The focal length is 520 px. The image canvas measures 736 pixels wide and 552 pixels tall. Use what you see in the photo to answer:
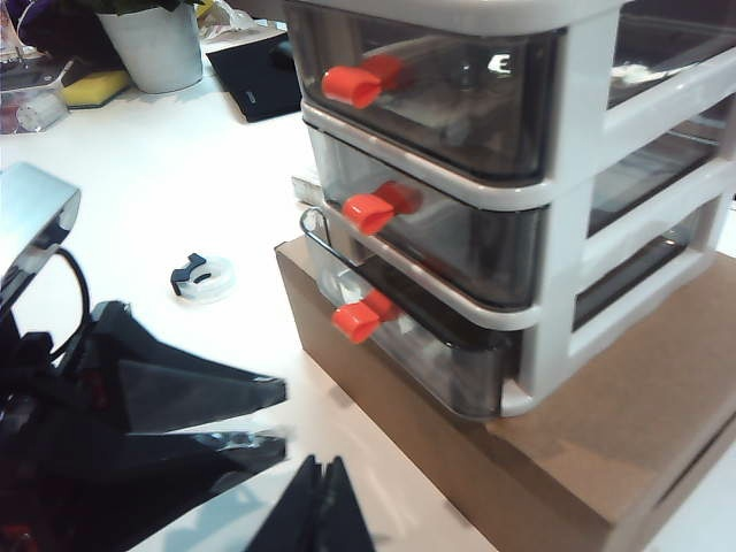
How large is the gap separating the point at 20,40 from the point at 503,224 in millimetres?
1260

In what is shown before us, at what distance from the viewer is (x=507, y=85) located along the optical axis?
137 mm

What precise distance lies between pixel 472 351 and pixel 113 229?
483 mm

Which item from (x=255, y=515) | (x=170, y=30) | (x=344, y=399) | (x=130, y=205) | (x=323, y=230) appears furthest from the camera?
(x=170, y=30)

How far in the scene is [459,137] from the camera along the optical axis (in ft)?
0.527

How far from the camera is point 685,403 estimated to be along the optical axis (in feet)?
0.683

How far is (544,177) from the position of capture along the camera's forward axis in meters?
0.149

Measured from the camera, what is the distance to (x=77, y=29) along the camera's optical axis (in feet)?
2.995

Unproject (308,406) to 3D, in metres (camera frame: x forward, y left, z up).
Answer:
(0.340, 0.043, -0.086)

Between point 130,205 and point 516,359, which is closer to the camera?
point 516,359

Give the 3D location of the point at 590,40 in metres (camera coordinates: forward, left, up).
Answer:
(0.129, -0.053, 0.057)

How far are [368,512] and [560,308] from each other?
164 millimetres

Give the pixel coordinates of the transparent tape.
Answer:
(206, 277)

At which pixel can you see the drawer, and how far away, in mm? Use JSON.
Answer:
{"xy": [574, 173], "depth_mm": 153}

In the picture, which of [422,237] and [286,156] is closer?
[422,237]

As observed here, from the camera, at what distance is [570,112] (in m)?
0.138

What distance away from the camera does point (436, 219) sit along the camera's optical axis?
18.7 centimetres

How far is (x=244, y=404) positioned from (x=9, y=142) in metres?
0.799

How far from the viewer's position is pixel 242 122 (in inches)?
29.22
